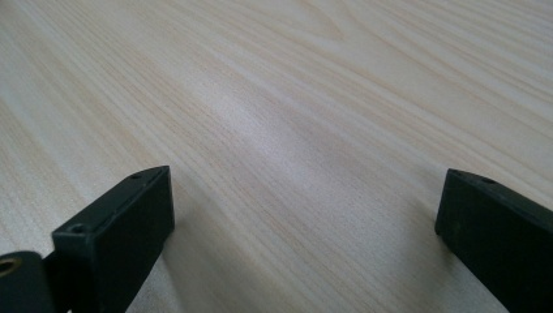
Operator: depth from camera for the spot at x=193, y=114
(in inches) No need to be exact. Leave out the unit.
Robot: 5
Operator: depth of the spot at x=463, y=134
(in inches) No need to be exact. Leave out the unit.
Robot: 5
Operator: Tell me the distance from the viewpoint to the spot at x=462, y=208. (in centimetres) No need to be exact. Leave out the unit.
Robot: 7
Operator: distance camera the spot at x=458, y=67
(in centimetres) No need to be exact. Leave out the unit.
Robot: 13
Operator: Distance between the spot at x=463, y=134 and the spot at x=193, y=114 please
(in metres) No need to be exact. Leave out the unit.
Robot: 0.11
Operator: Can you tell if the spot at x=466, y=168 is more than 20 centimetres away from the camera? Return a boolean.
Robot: False
